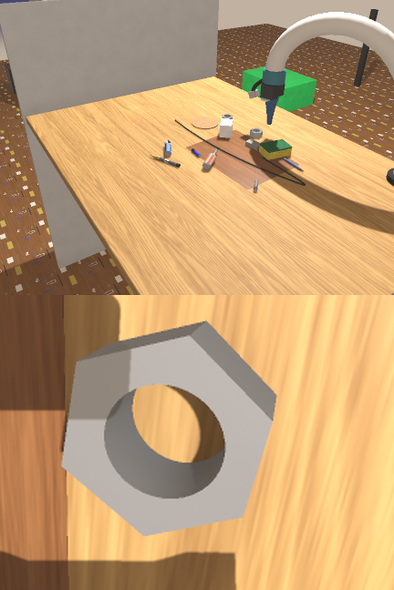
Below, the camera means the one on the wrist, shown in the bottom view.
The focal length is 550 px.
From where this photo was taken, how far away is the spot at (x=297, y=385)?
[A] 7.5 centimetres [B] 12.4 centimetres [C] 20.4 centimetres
[B]
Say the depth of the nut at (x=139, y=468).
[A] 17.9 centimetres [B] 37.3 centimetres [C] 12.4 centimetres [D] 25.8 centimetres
[C]
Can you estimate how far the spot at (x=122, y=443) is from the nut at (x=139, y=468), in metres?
0.006 metres
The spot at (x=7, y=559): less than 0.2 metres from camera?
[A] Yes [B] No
[A]
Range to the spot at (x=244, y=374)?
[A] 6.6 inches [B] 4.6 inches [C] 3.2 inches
[B]
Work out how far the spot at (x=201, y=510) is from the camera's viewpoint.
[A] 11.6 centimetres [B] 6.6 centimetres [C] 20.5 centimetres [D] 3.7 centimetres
[A]
